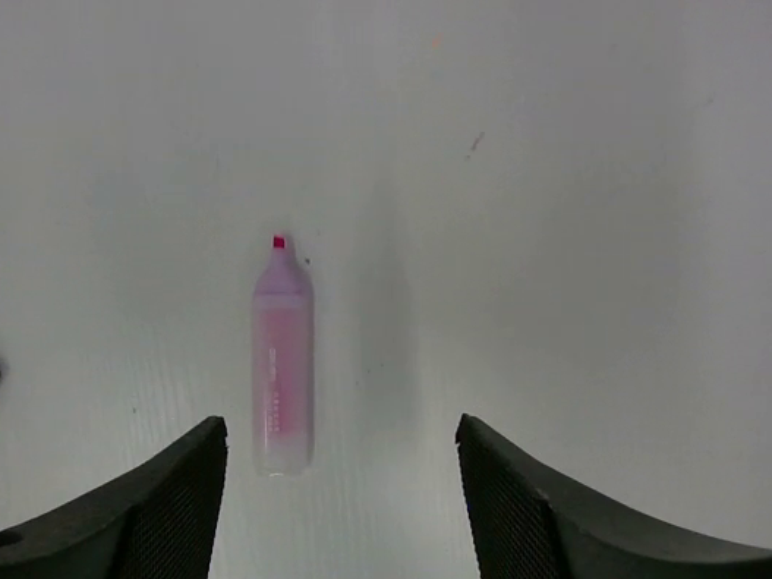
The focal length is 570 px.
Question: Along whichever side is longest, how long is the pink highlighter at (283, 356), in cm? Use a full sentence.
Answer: Tip to tip, the pink highlighter at (283, 356) measures about 10.6 cm.

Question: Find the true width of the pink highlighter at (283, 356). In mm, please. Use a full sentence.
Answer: The real width of the pink highlighter at (283, 356) is roughly 27 mm.

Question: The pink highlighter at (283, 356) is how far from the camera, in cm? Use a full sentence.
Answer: Relative to the camera, the pink highlighter at (283, 356) sits at a depth of 25.6 cm.

